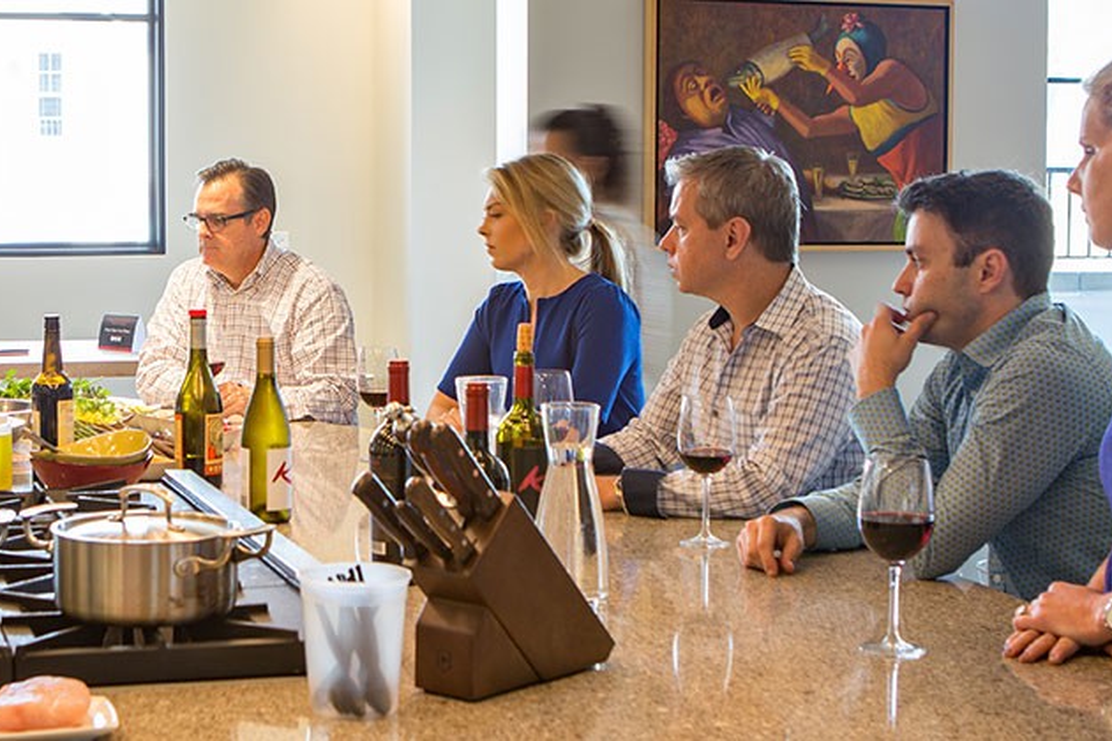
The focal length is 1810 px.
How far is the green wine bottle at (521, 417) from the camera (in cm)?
224.8
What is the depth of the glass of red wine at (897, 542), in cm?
172.9
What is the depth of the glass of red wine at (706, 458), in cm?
218.4
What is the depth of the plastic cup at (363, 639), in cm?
146.5
